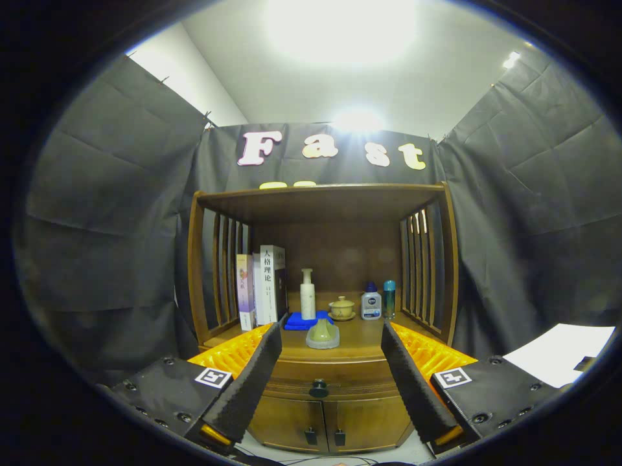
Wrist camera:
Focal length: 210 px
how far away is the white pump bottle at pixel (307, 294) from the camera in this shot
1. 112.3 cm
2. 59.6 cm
2
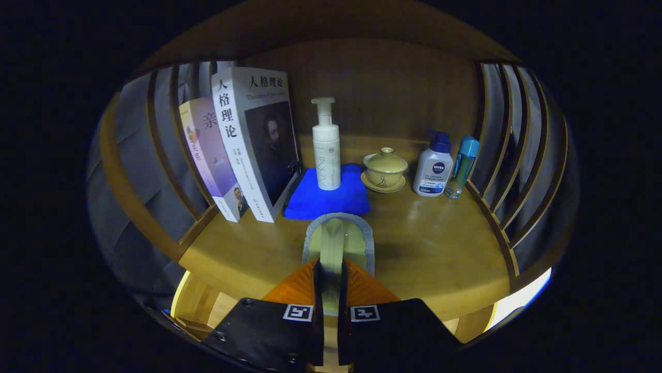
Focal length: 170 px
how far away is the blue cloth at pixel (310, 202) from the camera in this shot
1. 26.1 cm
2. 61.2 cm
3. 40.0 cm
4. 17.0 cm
1
